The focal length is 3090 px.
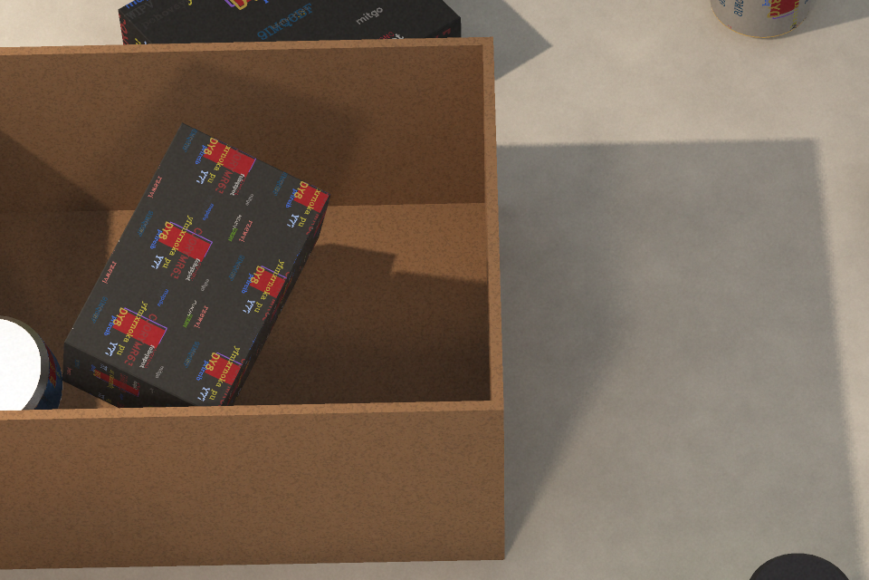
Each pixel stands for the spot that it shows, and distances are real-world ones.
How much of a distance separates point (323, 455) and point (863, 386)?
39.9 centimetres

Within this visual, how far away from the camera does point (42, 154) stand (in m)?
2.12

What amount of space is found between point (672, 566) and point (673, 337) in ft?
0.60

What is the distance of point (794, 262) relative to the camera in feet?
7.01

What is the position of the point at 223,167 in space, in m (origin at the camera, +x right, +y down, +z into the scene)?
(-0.132, -0.077, 1.930)

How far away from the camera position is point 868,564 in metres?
1.99

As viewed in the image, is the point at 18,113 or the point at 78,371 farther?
the point at 18,113

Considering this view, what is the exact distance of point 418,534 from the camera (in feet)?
6.47

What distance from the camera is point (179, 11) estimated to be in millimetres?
2210

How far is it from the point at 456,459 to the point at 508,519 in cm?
12.5

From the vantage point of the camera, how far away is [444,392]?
81.66 inches

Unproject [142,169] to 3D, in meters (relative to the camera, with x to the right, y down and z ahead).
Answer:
(-0.202, -0.084, 2.138)

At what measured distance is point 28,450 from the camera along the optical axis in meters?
1.89

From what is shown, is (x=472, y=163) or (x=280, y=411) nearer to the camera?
(x=280, y=411)

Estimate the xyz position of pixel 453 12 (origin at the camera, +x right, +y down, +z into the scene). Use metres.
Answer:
(0.013, -0.198, 2.204)

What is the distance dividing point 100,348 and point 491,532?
28.2cm

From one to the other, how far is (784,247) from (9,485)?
57.5cm

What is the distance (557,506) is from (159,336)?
0.30 metres

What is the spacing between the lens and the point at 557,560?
2.00m

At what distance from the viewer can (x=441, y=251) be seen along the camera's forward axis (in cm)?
214.6
